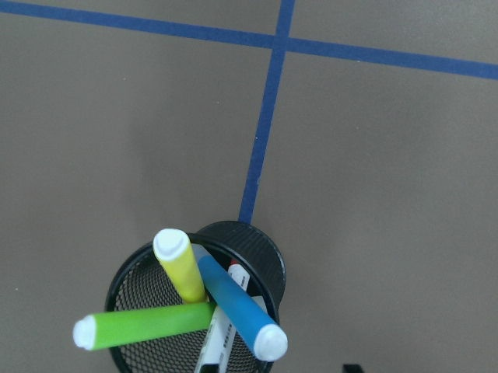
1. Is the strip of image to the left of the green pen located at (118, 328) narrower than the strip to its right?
yes
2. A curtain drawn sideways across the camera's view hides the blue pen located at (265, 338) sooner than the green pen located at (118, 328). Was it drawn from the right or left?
right
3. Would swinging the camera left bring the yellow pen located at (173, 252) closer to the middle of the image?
yes
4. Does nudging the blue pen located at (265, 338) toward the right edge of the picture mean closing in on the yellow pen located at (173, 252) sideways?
no
